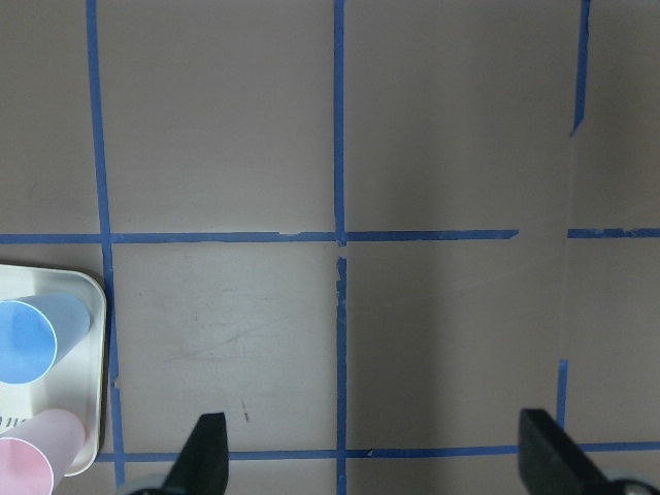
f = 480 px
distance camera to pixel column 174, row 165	0.481 m
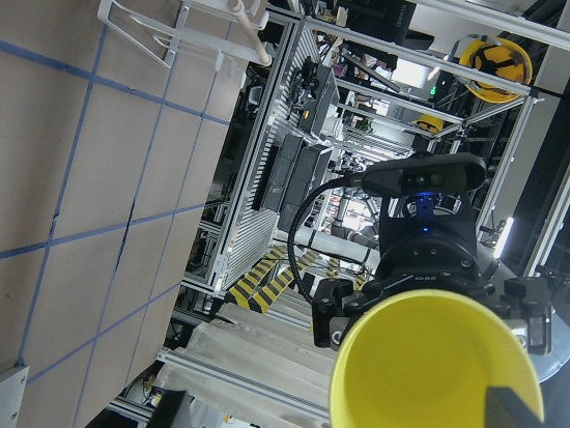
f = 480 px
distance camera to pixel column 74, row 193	0.714 m
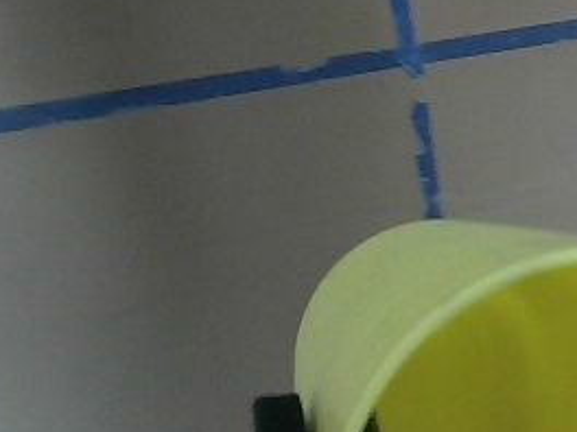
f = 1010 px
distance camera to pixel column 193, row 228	0.431 m
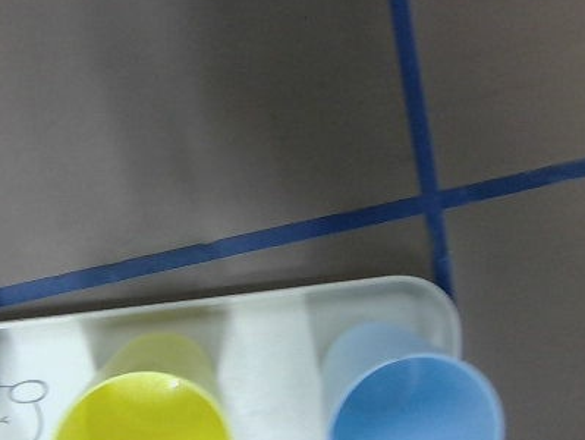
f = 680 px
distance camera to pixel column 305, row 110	0.345 m
